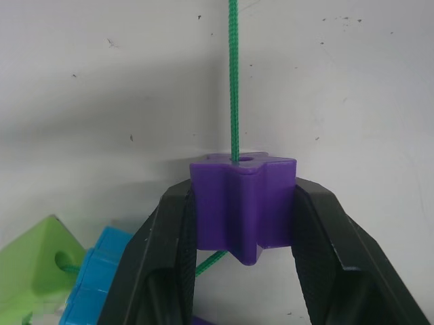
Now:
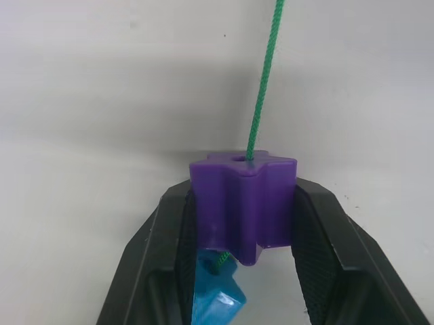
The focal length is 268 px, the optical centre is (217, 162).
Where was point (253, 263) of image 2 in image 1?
on the gripper
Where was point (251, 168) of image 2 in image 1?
moved
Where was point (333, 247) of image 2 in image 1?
on the gripper
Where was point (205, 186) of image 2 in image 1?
moved
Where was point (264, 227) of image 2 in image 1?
on the gripper
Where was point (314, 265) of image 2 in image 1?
on the gripper
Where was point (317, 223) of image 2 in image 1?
on the gripper
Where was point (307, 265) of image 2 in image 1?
on the gripper
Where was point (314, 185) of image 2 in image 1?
on the gripper
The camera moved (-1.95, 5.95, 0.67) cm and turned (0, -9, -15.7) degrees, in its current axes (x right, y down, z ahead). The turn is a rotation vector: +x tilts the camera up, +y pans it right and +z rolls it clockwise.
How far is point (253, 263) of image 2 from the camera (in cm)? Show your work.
In image 1: it moves with the camera, so can't triangulate
Estimated depth ≈ 8.2 cm
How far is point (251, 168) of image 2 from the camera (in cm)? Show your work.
In image 1: it moved, so can't triangulate
Estimated depth ≈ 7.6 cm
